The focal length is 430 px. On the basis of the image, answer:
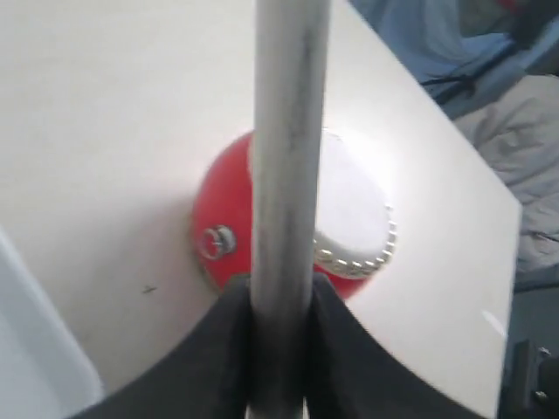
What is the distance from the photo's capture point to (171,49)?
0.44 m

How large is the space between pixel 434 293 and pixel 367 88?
1.127 ft

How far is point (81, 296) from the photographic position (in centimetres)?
26.2

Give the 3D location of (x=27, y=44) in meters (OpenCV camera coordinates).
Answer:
(-0.193, -0.112, 0.334)

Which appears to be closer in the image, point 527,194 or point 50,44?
point 50,44

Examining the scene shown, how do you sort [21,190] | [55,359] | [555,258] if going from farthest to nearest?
[555,258]
[21,190]
[55,359]

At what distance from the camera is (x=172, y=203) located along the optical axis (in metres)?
0.34

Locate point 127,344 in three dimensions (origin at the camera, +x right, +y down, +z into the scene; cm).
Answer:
(-9.2, 9.4, 26.4)

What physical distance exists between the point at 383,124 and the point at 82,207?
481 millimetres

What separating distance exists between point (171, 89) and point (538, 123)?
1163 mm

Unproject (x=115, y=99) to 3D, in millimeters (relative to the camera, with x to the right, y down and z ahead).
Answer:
(-135, -76, 359)

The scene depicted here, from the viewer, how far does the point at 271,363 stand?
9.0 centimetres

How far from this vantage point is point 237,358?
7.8 cm

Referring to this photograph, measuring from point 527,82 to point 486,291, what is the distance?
941 mm

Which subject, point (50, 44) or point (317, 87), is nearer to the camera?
point (317, 87)

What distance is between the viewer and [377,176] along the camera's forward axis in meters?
0.56

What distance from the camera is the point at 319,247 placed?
9.91 inches

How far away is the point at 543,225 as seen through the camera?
1316 mm

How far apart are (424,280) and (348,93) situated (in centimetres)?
29.2

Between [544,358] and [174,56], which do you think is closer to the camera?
[174,56]

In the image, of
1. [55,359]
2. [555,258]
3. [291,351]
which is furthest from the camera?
[555,258]

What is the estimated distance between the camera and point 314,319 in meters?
0.09

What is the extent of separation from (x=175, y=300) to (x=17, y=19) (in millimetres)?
253
